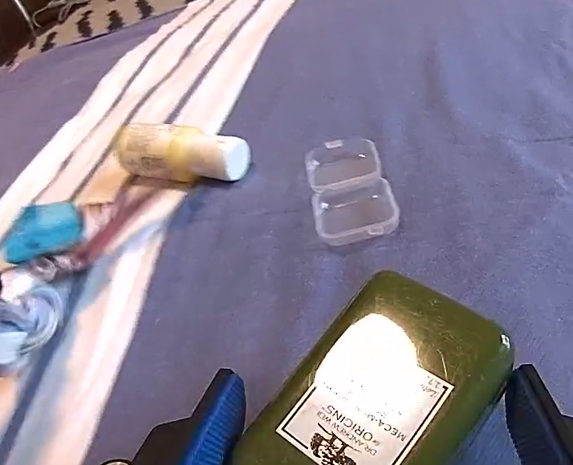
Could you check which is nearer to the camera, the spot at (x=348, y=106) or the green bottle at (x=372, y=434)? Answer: The green bottle at (x=372, y=434)
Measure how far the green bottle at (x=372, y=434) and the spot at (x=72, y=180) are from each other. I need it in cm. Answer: Roughly 31.4 cm
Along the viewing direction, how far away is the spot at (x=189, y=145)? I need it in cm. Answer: Roughly 26.1 cm
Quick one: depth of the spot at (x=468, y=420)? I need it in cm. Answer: Roughly 9.3 cm
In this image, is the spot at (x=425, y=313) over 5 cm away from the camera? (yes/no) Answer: Yes
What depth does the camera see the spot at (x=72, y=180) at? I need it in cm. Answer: Roughly 34.1 cm
